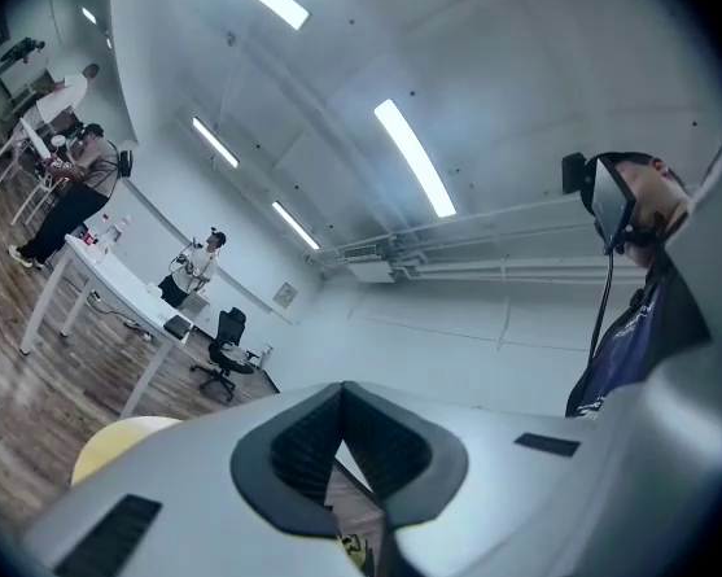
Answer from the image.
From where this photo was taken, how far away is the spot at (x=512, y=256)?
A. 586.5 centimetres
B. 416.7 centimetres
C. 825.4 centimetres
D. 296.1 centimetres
D
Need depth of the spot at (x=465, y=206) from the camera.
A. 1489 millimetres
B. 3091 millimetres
B
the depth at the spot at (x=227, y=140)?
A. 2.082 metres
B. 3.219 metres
B
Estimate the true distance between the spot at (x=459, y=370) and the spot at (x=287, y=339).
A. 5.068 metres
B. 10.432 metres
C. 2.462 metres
A
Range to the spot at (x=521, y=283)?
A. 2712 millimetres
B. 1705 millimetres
A
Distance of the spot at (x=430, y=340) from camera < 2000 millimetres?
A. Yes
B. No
B
